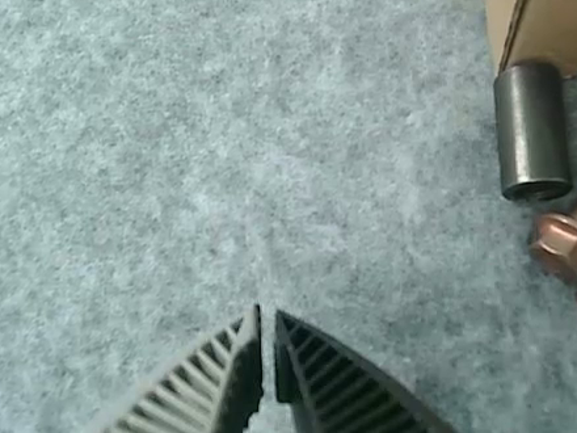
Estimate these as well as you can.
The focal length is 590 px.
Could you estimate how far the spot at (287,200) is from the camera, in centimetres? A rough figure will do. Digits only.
17
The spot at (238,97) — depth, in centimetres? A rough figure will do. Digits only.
18
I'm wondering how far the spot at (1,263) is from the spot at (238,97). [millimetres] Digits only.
88
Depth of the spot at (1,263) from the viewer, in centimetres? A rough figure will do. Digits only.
19
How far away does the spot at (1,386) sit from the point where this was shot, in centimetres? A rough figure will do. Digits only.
18
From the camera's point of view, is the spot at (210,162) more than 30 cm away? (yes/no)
No
